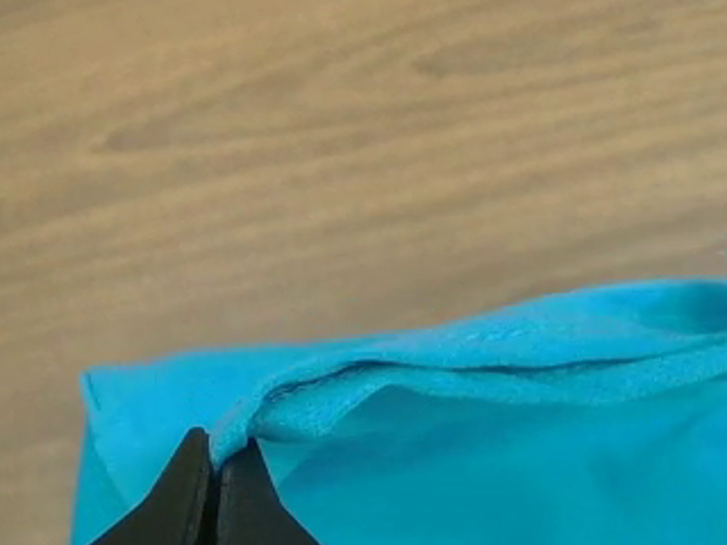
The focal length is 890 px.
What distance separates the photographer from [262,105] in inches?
13.10

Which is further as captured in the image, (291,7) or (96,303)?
(291,7)

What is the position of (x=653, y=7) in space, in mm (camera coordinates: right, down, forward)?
(102, -93, 337)

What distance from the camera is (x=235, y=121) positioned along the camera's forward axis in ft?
1.088

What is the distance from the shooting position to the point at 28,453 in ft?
0.998

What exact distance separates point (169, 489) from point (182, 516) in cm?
1.1

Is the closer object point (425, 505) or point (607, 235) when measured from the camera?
point (425, 505)

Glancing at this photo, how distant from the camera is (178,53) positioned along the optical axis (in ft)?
1.113

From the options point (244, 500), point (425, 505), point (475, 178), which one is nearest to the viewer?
point (244, 500)

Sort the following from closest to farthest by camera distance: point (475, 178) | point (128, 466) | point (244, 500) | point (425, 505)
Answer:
point (244, 500) < point (425, 505) < point (128, 466) < point (475, 178)

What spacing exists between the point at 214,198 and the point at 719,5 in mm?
191

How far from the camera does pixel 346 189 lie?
32.4cm

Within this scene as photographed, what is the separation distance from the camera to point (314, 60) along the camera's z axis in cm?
33.6

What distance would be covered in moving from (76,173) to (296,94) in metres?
0.088

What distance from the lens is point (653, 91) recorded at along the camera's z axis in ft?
1.080

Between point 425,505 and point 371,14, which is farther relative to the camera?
point 371,14

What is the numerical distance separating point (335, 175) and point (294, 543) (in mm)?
241

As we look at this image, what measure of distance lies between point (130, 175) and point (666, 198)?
7.48 inches

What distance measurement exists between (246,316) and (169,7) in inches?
4.95

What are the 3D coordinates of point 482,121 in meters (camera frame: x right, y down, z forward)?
(0.041, -0.053, 0.328)

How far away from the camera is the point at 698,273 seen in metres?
0.312

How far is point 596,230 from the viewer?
31.8 centimetres

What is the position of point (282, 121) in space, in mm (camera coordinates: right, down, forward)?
(-30, -55, 331)
